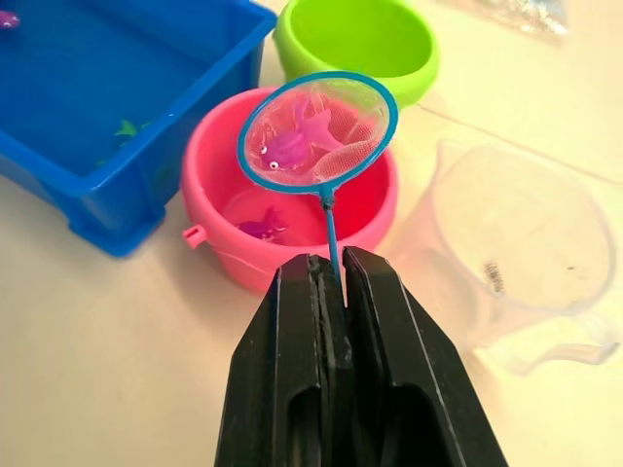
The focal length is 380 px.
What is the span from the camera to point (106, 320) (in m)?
0.22

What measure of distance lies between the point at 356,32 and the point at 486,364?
26.1 centimetres

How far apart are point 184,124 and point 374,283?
177mm

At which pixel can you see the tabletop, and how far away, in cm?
[118, 359], 21.3 cm

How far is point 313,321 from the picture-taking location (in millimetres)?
64

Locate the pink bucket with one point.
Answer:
[235, 228]

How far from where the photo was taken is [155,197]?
229mm

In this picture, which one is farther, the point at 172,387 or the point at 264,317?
the point at 172,387

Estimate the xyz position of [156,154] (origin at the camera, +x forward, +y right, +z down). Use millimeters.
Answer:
(205, -83, -41)

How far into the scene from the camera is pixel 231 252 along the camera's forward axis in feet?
0.59

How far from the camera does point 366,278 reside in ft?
0.24

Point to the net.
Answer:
(318, 129)

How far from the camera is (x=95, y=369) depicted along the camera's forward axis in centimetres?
20.9

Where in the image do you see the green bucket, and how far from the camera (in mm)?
(355,40), 307 mm

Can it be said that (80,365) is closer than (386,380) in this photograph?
No

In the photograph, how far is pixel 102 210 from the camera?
194 mm

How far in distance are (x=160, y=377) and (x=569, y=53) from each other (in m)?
0.53

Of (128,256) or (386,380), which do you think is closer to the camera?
(386,380)

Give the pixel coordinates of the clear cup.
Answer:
(521, 250)

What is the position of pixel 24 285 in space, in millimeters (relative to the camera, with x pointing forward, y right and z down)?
(223, -170, 34)

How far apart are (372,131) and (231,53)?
0.12 m

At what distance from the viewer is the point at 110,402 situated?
0.663 ft
